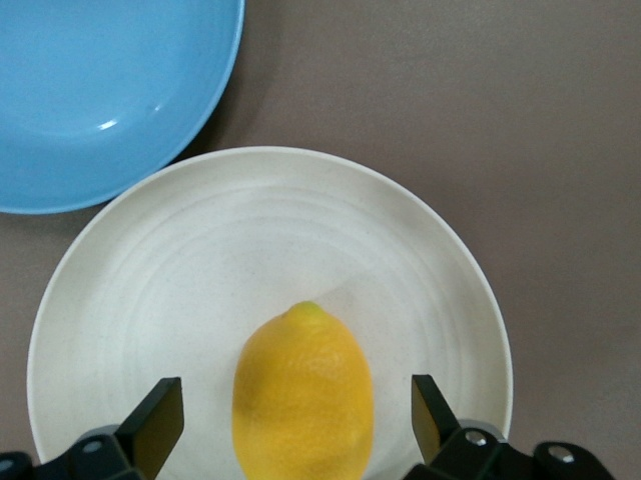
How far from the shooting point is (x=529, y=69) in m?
0.201

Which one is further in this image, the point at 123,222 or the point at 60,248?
the point at 60,248

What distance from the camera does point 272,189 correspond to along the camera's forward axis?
0.614 ft

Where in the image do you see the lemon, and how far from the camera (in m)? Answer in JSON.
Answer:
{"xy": [301, 391], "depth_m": 0.161}

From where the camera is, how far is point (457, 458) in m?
0.096

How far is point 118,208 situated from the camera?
0.556ft

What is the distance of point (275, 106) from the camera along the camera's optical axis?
7.99 inches

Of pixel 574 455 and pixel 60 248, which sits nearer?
pixel 574 455

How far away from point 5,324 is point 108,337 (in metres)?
0.069

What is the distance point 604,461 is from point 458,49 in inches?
9.62

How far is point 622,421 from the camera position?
21.9 centimetres

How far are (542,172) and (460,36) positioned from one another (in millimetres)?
84

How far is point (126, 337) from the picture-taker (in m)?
0.195

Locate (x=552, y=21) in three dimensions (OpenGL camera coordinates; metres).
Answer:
(0.119, 0.114, -0.199)

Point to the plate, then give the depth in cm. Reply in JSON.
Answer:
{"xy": [250, 240], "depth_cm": 19.4}

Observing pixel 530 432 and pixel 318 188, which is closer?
pixel 318 188

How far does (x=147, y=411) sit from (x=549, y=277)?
0.204 meters

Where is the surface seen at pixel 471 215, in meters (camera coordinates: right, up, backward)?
(0.080, 0.014, -0.209)

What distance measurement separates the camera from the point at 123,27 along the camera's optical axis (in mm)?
192
